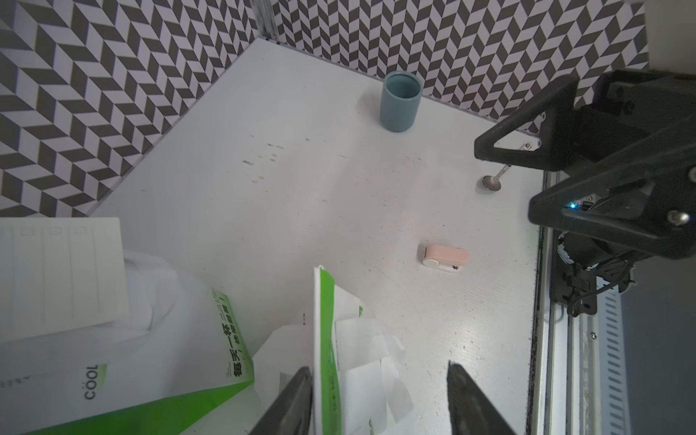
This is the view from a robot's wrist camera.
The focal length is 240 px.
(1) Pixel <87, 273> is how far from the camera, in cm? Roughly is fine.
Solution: 15 centimetres
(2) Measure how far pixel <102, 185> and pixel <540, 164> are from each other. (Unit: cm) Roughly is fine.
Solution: 60 centimetres
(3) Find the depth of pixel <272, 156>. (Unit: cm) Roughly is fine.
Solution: 45 centimetres
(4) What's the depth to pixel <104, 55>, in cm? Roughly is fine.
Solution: 35 centimetres
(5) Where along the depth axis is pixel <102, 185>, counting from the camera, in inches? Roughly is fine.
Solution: 15 inches
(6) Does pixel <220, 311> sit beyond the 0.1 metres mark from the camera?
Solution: yes
